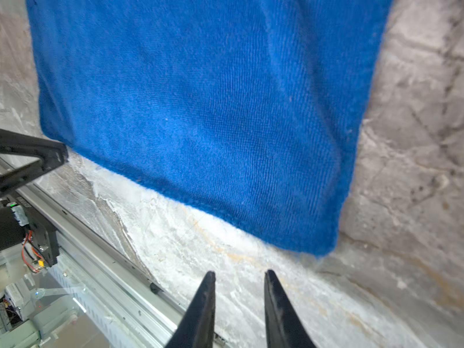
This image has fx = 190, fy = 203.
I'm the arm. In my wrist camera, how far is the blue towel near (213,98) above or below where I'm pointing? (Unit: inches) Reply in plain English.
About 2.9 inches up.
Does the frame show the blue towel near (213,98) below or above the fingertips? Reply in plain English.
The blue towel near (213,98) appears above the fingertips in the frame.
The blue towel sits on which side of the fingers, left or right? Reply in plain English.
Easy: left.
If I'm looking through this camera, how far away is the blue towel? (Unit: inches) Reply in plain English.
The depth is 3.9 inches.
